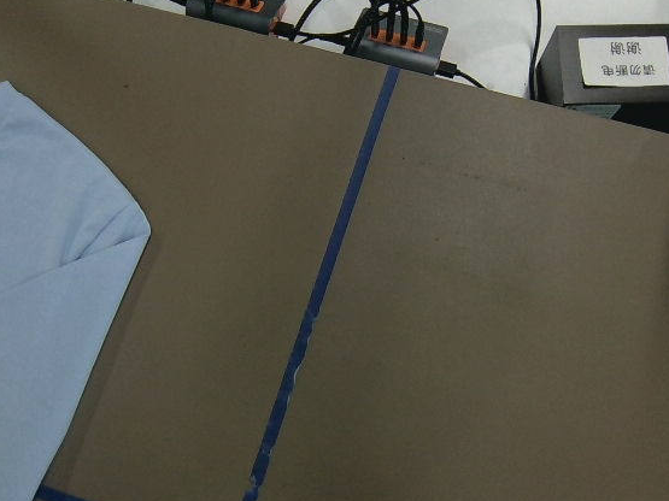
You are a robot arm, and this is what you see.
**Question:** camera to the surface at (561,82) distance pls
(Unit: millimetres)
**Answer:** Roughly 501 mm.

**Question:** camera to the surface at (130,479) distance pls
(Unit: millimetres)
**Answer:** Roughly 407 mm.

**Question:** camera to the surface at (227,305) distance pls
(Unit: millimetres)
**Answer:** Roughly 435 mm.

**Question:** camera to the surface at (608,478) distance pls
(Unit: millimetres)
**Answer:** Roughly 383 mm.

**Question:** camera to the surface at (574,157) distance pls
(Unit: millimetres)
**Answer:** Roughly 444 mm.

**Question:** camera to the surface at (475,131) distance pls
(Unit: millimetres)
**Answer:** Roughly 455 mm.

